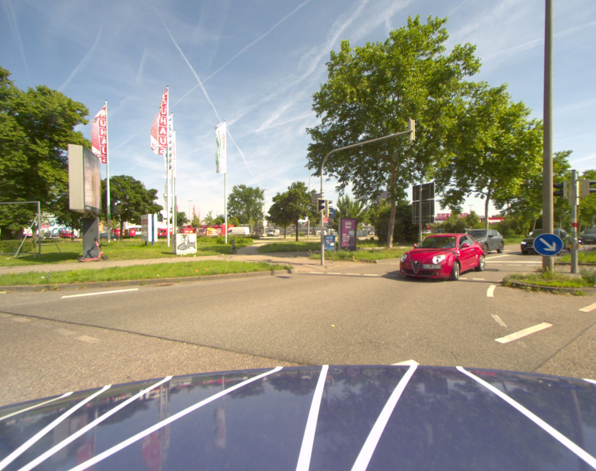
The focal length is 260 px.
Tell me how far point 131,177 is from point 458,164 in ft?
126

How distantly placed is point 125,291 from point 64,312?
81.2 inches

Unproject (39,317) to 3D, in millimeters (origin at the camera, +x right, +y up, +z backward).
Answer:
(-5217, -1681, -5982)

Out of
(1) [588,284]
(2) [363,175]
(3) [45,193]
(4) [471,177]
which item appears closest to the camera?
(1) [588,284]

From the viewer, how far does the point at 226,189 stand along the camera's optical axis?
2576cm

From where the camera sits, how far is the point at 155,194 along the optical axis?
123 ft

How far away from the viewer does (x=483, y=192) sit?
26071 mm

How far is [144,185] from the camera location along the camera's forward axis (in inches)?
1515

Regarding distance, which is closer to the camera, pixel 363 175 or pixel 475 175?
pixel 363 175

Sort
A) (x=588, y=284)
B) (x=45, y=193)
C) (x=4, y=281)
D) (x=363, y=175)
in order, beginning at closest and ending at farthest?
(x=588, y=284) → (x=4, y=281) → (x=363, y=175) → (x=45, y=193)

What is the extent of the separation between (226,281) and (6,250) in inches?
765

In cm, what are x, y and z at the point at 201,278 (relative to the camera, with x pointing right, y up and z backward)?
(-313, -144, -913)

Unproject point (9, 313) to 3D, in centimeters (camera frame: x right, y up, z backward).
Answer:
(-620, -169, -642)

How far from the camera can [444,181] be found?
83.1 feet

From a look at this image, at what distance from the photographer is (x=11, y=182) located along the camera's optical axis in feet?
105

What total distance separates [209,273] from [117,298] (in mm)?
2782

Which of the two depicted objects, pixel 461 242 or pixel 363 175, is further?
pixel 363 175

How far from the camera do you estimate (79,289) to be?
26.8 feet

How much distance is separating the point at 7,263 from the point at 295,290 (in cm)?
1562

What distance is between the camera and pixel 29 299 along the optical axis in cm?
775

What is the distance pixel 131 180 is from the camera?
35.9m

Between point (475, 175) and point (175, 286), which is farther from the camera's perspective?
point (475, 175)

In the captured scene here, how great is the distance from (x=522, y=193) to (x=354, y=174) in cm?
2565
